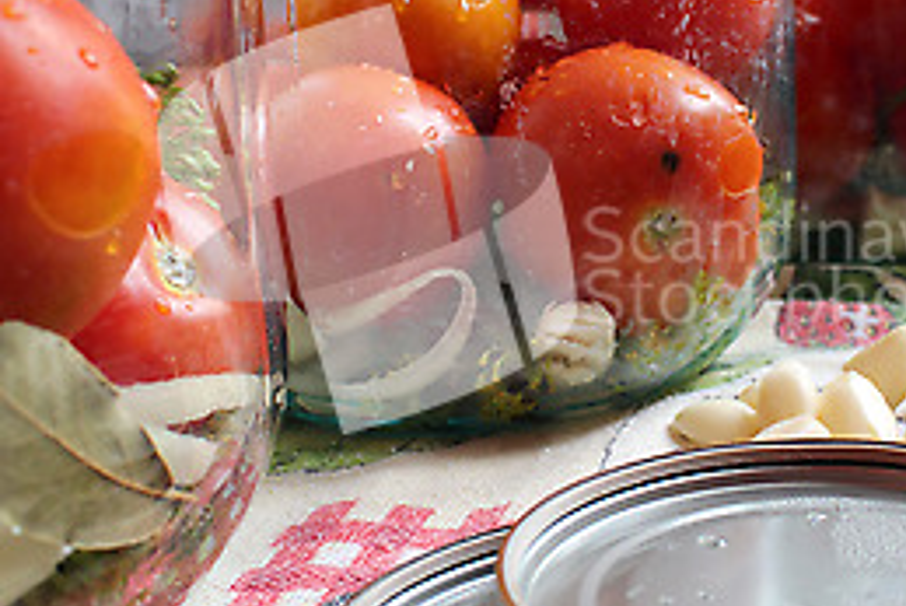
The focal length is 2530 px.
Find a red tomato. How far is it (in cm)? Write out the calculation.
Pixel: (645, 180)
Edge pixels: (585, 50), (697, 310)
Size in the image = √((697 - 585)² + (310 - 50)²) = 283 px
Physical size ≈ 6.2 cm
Depth = focal length × physical size / size in the image = 2530 × 6.2 / 283 = 55.4 cm
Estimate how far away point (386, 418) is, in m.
0.564
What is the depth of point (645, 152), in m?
0.554
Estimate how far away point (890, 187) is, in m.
0.733
